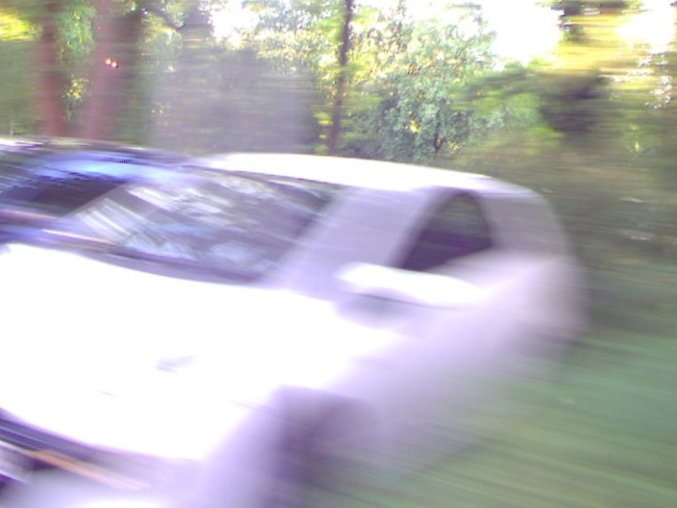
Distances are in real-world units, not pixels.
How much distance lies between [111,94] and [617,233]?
5.90m

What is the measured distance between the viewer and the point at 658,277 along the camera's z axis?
7.10 metres

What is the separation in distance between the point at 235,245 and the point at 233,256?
3cm

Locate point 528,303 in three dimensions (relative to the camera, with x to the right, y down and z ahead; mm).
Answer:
(1035, 257, 5227)

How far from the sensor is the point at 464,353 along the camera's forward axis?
15.1 ft

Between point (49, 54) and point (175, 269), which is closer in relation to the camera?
point (175, 269)

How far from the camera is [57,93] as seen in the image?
11157mm

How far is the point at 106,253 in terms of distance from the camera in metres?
4.19

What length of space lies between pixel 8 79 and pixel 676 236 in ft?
30.7

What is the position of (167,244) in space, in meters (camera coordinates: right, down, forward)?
(-0.73, -0.04, 4.03)

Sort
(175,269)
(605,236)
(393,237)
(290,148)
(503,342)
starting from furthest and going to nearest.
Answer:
(290,148)
(605,236)
(503,342)
(393,237)
(175,269)

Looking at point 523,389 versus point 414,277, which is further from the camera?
point 523,389

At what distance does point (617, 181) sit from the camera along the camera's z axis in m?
7.72

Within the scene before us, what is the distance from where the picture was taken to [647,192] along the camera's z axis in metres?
7.01

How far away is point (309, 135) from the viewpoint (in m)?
9.53

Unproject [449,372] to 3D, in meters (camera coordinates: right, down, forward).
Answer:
(0.52, 0.52, 4.44)

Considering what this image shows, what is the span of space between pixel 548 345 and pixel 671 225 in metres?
2.75

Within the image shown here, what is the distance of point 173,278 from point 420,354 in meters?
1.17

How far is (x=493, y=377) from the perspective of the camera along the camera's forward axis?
4987 mm

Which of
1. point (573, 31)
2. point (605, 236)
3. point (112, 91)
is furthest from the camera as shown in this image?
point (573, 31)

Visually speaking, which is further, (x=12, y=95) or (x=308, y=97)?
(x=12, y=95)

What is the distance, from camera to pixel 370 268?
3889mm

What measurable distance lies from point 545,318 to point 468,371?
1.00 meters
